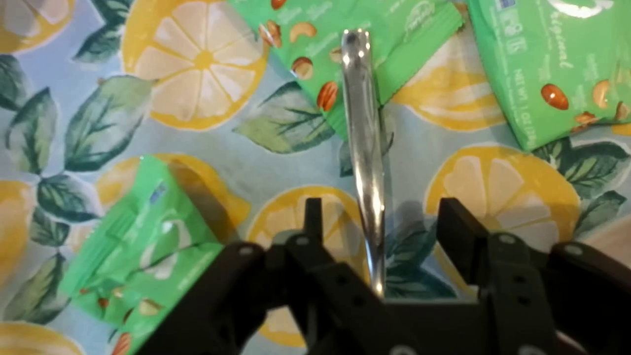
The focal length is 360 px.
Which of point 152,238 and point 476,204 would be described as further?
point 476,204

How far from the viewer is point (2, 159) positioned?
7.15 inches

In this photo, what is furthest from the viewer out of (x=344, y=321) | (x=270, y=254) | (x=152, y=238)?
(x=152, y=238)

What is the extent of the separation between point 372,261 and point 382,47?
0.346 ft

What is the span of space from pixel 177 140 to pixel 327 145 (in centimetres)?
7.7

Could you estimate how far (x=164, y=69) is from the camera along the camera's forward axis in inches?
7.39

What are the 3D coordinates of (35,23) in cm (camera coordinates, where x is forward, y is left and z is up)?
(19.0, 14.7, 8.1)

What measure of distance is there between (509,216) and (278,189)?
0.118 meters

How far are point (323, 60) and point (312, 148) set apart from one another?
44mm

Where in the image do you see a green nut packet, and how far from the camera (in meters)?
(305, 64), 0.181 meters

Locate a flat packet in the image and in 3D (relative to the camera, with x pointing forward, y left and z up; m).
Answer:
(562, 73), at (0.172, -0.117, 0.050)

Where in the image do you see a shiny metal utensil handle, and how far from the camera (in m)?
(365, 148), 0.176 m

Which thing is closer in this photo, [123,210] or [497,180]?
[123,210]

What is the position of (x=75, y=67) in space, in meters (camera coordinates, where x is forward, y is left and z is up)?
(0.188, 0.126, 0.058)

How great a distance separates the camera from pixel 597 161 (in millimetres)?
184

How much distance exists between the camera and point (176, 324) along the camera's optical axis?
0.086 meters

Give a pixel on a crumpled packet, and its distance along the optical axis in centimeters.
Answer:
[142, 247], 14.4 centimeters

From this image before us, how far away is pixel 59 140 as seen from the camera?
0.186 meters

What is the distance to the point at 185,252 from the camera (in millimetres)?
142

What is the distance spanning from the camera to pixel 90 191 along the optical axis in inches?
7.21

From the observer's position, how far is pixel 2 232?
176mm
